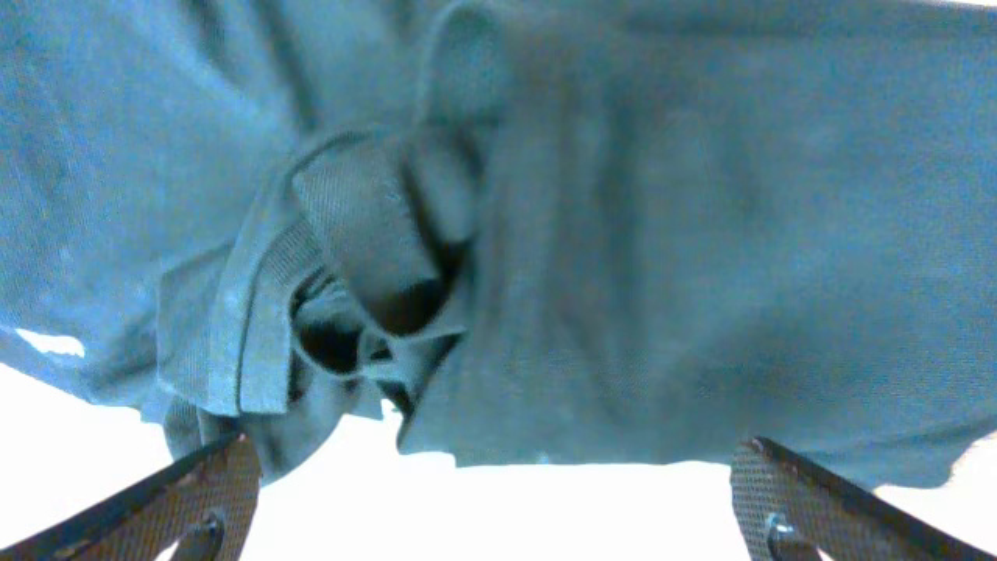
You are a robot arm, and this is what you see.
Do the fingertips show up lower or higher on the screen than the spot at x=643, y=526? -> higher
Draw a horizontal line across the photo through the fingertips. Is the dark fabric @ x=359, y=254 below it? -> no
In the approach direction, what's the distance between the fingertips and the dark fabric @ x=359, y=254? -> 3.6 centimeters
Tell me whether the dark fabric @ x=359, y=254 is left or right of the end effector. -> left
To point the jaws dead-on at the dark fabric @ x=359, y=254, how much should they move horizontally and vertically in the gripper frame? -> left by 3.1 centimeters; up by 2.8 centimeters
